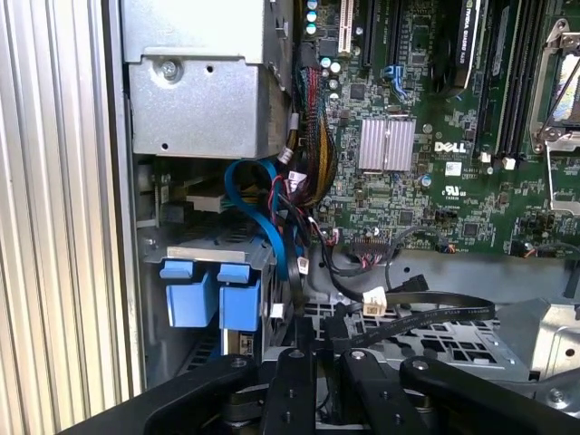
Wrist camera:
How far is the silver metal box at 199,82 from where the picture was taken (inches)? 6.6 inches, roughly.
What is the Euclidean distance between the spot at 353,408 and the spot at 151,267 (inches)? Around 6.0 inches.
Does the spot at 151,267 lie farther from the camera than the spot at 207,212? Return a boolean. false
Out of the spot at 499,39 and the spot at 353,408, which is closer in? The spot at 353,408.
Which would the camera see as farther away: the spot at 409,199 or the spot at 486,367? The spot at 409,199 is the farther one.
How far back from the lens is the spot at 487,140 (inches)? The camera is 11.0 inches from the spot at 487,140.
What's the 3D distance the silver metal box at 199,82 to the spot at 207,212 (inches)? Straight line: 4.2 inches.
